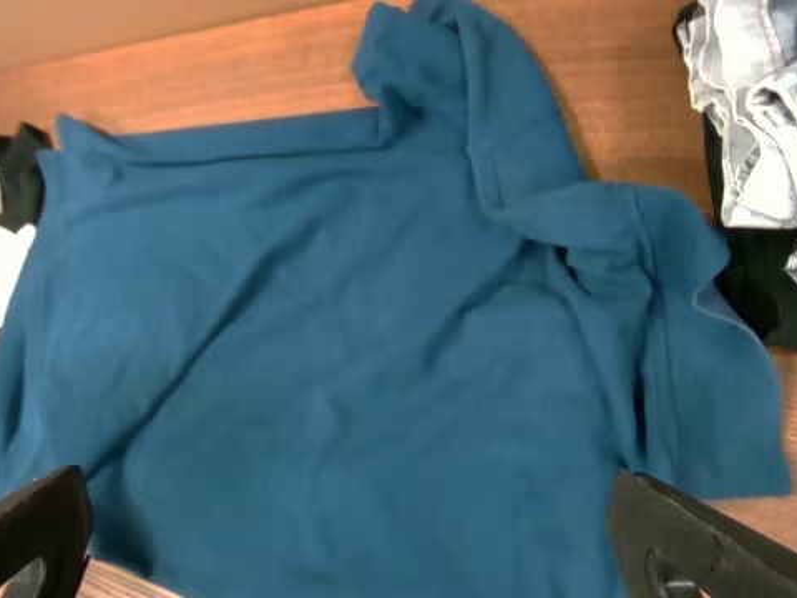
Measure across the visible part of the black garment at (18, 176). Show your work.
Physical span: about 11.4 cm
Opposite edges: (16, 134), (22, 225)
Span in the image = sqrt((22 - 16)^2 + (225 - 134)^2) = 91 px
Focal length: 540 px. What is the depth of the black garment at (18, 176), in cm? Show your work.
Depth = focal length * physical span / span in the image = 540 * 11.4 / 91 = 67.6 cm
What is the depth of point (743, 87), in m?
0.304
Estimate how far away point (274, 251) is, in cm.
50.0
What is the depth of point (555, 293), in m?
0.398
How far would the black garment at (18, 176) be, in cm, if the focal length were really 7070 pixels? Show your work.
Depth = focal length * physical span / span in the image = 7070 * 11.4 / 91 = 885.7 cm
